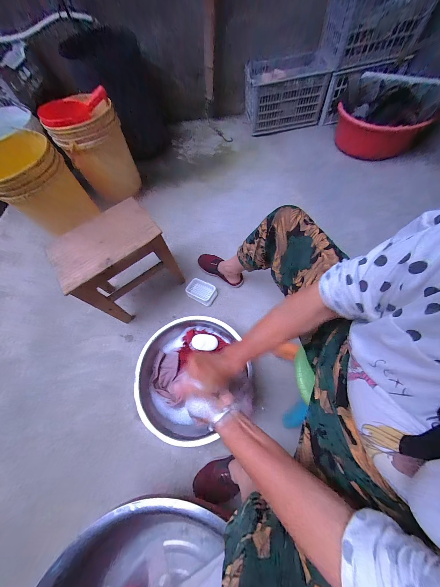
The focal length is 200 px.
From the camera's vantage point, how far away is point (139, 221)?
618 millimetres

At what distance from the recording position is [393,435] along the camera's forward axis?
22.7 cm

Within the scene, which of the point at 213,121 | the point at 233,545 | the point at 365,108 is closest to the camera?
the point at 233,545

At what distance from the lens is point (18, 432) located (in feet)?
2.31

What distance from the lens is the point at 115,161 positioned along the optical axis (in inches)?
38.02

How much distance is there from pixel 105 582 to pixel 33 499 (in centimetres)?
36.1

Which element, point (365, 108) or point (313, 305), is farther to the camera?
point (365, 108)

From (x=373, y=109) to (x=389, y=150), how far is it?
0.22m

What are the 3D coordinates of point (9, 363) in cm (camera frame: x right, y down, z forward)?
(-85.9, 28.6, 79.9)

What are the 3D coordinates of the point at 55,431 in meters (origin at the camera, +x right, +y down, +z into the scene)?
(-0.583, 0.487, 0.690)

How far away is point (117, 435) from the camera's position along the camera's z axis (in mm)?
653

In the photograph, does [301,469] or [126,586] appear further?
[126,586]

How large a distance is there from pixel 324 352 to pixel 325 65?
68.02 inches

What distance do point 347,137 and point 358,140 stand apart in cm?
6.3

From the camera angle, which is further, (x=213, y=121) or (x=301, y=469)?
(x=213, y=121)

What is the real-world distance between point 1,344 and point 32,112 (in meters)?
1.08

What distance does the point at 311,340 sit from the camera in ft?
1.46

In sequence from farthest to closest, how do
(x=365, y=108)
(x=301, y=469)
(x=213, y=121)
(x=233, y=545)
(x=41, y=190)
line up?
1. (x=213, y=121)
2. (x=365, y=108)
3. (x=41, y=190)
4. (x=233, y=545)
5. (x=301, y=469)

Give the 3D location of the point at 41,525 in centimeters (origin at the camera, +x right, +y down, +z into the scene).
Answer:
(-53.1, 69.1, 58.2)

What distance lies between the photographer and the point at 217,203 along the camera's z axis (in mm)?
1167

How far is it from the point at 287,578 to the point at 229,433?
0.501 ft

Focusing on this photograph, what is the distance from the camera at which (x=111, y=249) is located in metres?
0.58

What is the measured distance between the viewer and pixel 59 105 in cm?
81.6
